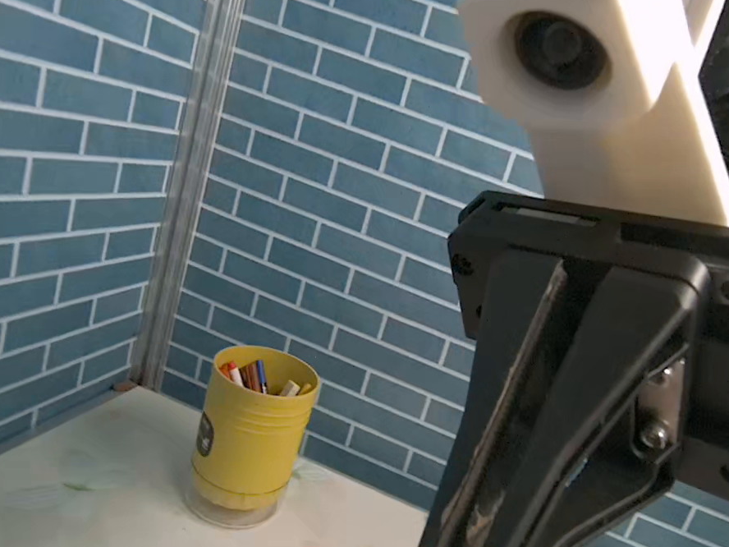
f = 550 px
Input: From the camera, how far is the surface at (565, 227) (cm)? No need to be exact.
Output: 14
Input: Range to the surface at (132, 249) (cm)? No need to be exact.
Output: 76
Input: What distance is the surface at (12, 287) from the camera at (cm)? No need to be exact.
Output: 61
